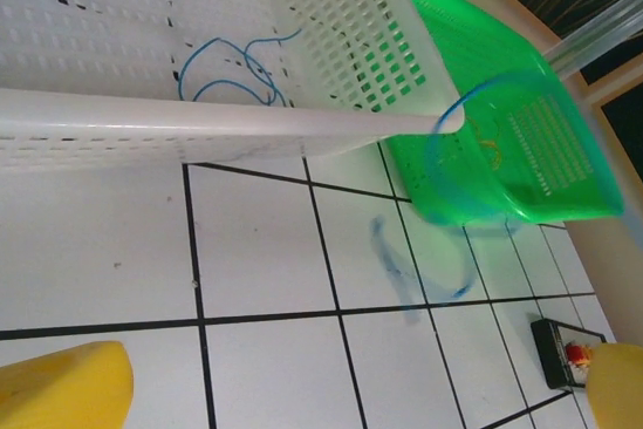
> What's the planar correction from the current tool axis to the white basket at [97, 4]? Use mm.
The gripper should go 164 millimeters left and 52 millimeters up.
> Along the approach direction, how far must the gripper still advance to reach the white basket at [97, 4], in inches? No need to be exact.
10 inches more.
